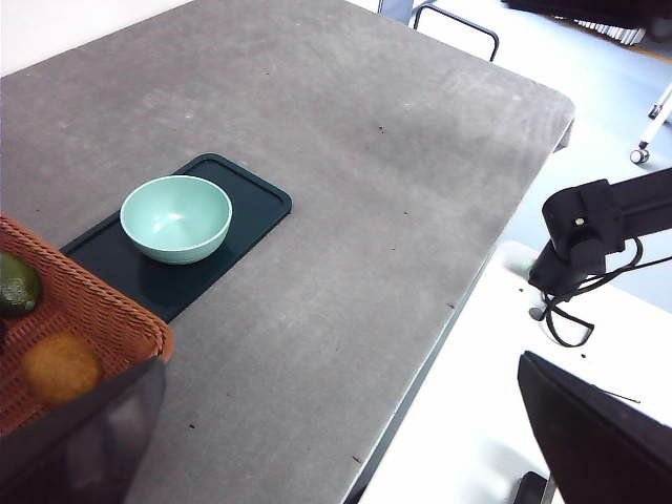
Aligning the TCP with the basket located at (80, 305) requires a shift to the left.
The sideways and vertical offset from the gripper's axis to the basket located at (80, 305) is 27cm left and 15cm down.
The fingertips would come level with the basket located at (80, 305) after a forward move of 33cm.
